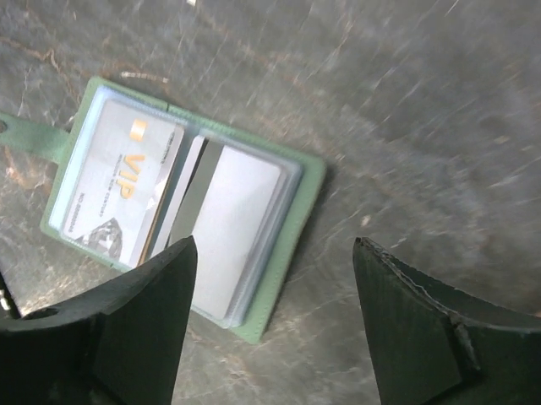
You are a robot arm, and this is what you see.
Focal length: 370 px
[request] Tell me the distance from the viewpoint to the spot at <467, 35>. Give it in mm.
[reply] 176 mm
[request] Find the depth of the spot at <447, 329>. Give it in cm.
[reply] 6.8 cm
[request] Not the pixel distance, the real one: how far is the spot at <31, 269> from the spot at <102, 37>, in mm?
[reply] 158 mm
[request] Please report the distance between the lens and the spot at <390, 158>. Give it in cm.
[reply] 18.5 cm
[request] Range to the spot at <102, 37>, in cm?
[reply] 23.1 cm
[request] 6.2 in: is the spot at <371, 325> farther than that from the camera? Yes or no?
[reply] No
